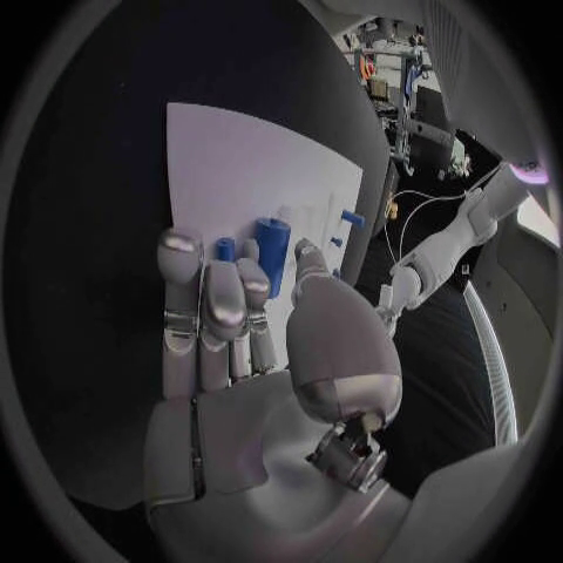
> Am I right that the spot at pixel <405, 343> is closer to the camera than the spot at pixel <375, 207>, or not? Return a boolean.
False
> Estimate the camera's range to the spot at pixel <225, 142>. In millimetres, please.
94
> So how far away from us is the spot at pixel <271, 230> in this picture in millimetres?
123
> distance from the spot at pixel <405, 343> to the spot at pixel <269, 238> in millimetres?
1553
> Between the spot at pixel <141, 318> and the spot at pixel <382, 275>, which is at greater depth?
spot at pixel <382, 275>
